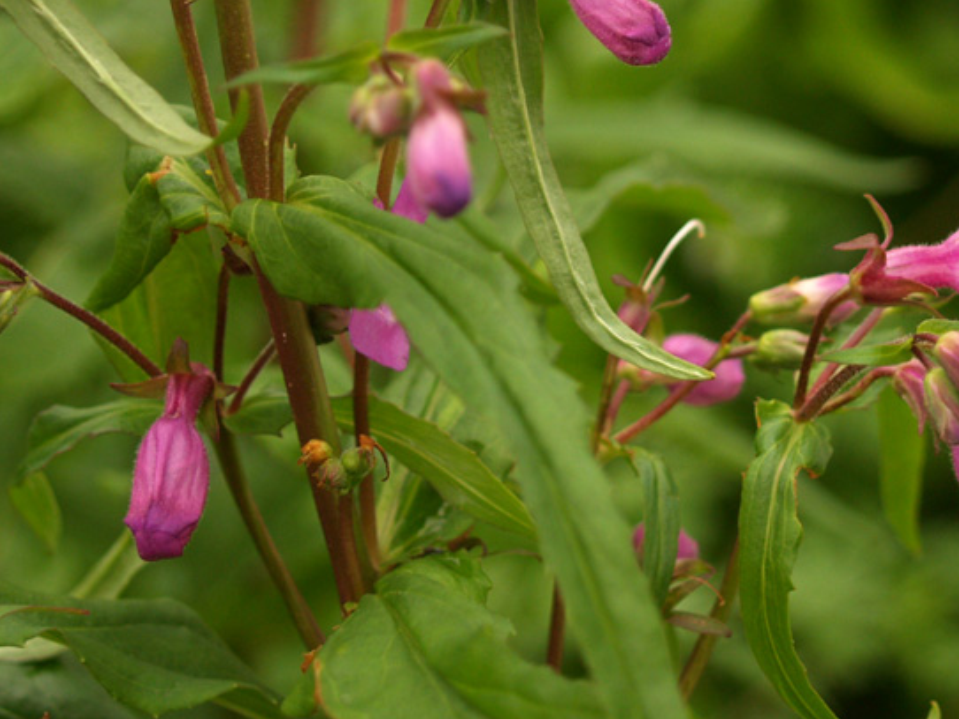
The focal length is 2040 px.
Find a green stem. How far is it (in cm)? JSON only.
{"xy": [264, 539], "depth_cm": 24.2}
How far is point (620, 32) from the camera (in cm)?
22.8
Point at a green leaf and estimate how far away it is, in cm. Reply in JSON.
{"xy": [542, 181], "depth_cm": 22.1}
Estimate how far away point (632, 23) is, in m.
0.228
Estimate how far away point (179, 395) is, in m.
0.232
